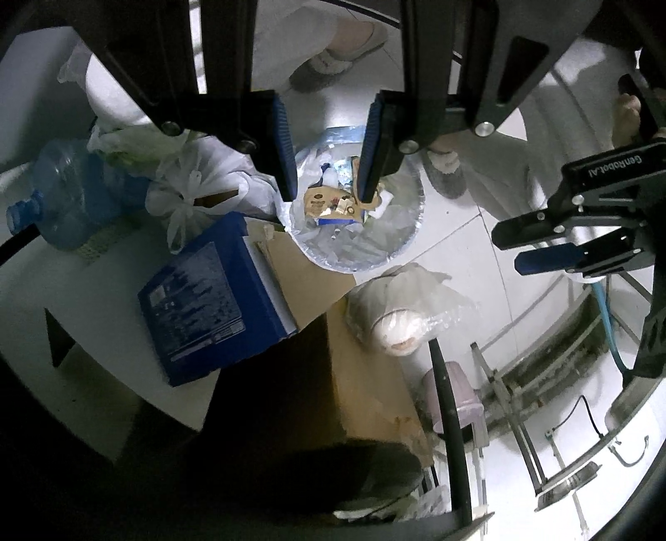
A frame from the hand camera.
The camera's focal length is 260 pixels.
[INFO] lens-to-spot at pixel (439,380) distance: 61.2 centimetres
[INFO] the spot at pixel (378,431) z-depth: 40.0 centimetres
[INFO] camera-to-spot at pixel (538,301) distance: 86.5 centimetres
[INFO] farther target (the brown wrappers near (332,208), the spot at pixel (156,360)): the brown wrappers near (332,208)
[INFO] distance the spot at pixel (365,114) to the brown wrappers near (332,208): 27.5 centimetres
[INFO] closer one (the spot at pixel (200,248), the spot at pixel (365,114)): the spot at pixel (200,248)
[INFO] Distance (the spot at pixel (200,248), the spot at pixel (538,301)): 127.6 centimetres
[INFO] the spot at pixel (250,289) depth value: 30.2 centimetres
